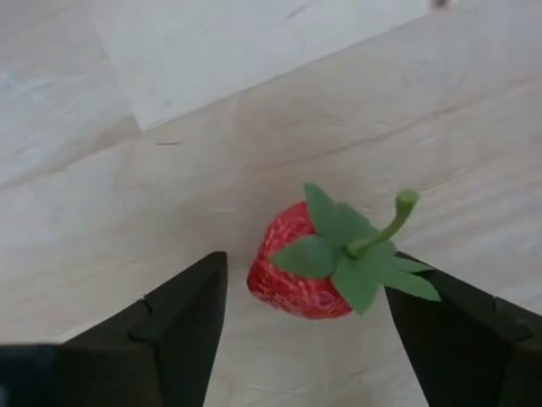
Q: Give an estimate of the distance between point (536, 40) and the red strawberry near (289, 277).
A: 3.8 inches.
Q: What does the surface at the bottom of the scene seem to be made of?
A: Wood, or something wood-patterned
Q: what is distance of the red strawberry near (289, 277) to the camera
A: 3.7 inches.
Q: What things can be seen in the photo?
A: Strawberry, black gripper fingers, pale wood-look surface
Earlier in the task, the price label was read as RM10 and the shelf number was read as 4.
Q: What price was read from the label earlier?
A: The price read from the label was RM10.
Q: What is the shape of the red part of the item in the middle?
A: It is rounded and tapers a little, like a stubby cone.
Q: What's the z-distance of point (66, 338) from the camera?
A: 4.6 inches.
